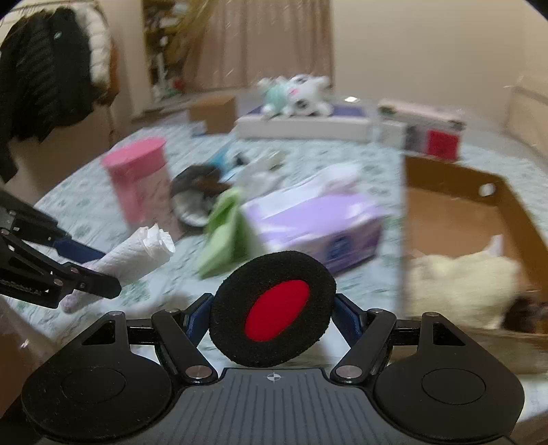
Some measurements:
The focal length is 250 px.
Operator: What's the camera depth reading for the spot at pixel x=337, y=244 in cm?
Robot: 23.7cm.
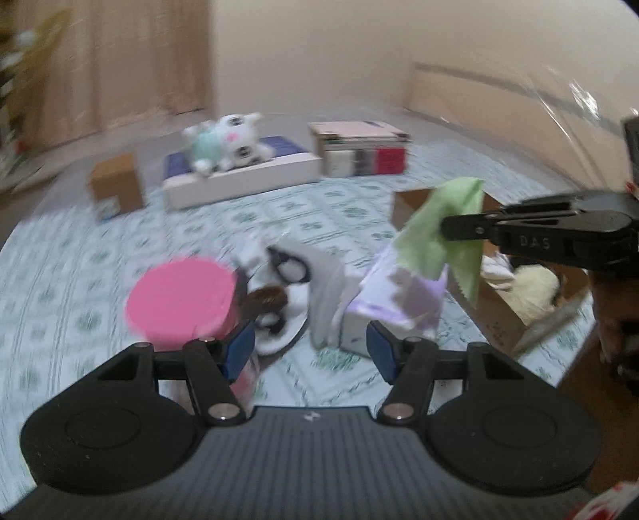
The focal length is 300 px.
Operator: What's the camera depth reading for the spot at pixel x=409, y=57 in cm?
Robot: 151.7cm.
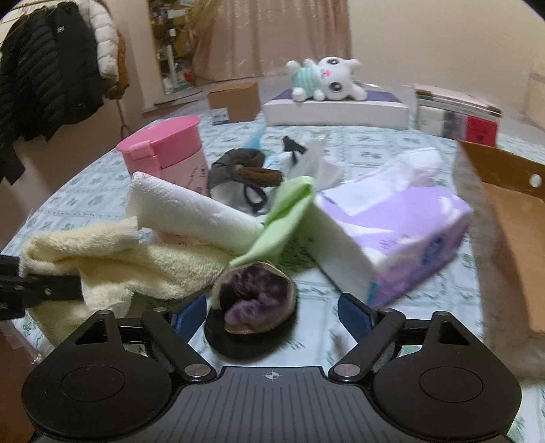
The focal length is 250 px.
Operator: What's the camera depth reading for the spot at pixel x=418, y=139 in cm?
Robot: 45.0cm.
